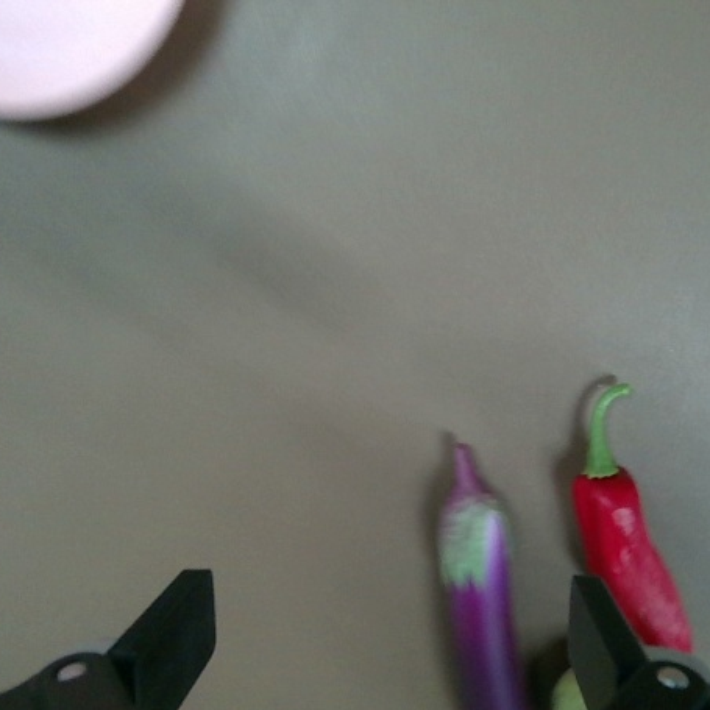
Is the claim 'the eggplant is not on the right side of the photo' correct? no
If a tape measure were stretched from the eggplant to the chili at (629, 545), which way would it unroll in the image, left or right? right
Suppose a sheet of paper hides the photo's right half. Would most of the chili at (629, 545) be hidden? yes
